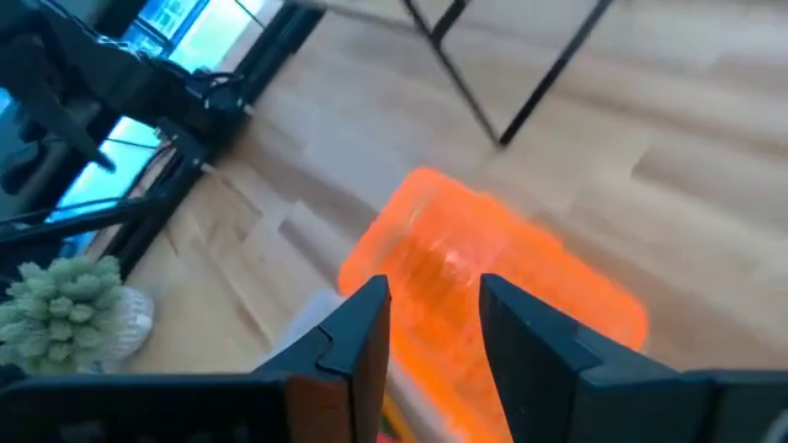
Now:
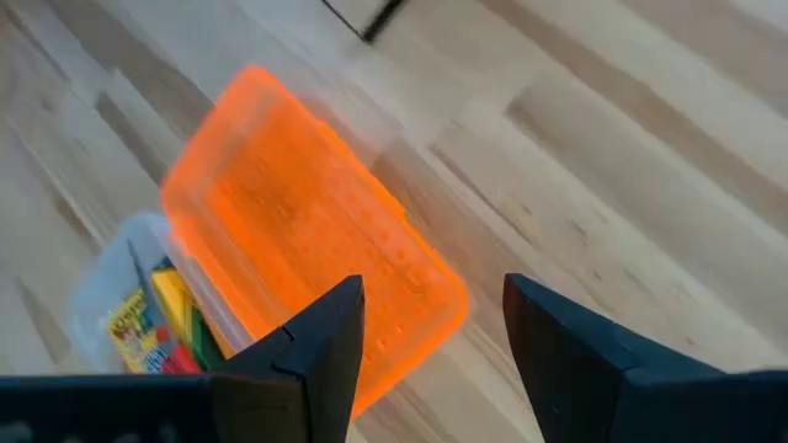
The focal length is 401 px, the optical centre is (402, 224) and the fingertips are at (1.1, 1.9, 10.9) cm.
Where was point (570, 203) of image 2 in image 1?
[714, 234]
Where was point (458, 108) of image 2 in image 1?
[588, 177]
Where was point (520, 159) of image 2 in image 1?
[654, 206]
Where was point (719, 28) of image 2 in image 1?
out of view
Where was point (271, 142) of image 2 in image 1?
[434, 223]
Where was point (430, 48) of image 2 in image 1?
[555, 140]
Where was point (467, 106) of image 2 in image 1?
[595, 174]
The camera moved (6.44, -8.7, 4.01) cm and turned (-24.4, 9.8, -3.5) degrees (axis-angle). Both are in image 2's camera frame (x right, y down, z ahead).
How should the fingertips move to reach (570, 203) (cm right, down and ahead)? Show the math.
Match in image 1: (714, 234)
Lens distortion: small
With the camera's turn undone = (714, 234) rotated by (24.4, -9.8, 3.5) degrees = (636, 80)
Parallax in y = 80 - 203 = -123 px
Pixels from centre = 80 - 224 = -144 px
Depth = (focal length * move down - pixels from centre * move ahead) / parallax = (401 * (-8.7) - (-144) * 4.01) / (-123) = (-3488.7 - (-577.44)) / (-123) = -2911.26 / (-123) = 23.7 cm
Right of the camera = (x - centre x) * depth / focal length = (570 - 402) * 23.7 / 401 = 9.9 cm
Down from the camera = (y - centre y) * depth / focal length = (203 - 224) * 23.7 / 401 = -1.2 cm
Offset = (right, down, depth) - fingertips = (9.9, -1.2, 23.7) - (1.1, 1.9, 10.9) = (8.8, -3.1, 12.8) cm
Between the fingers? no
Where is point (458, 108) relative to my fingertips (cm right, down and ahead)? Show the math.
Match in image 1: (588, 177)
Lens distortion: small
With the camera's turn undone = (588, 177) rotated by (24.4, -9.8, 3.5) degrees = (538, 4)
Parallax in y = 4 - 108 = -104 px
Pixels from centre = 4 - 224 = -220 px
Depth = (focal length * move down - pixels from centre * move ahead) / parallax = (401 * (-8.7) - (-220) * 4.01) / (-104) = (-3488.7 - (-882.2)) / (-104) = -2606.5 / (-104) = 25.1 cm
Right of the camera = (x - centre x) * depth / focal length = (458 - 402) * 25.1 / 401 = 3.5 cm
Down from the camera = (y - centre y) * depth / focal length = (108 - 224) * 25.1 / 401 = -7.3 cm
Offset = (right, down, depth) - fingertips = (3.5, -7.3, 25.1) - (1.1, 1.9, 10.9) = (2.4, -9.2, 14.2) cm
Between the fingers? no
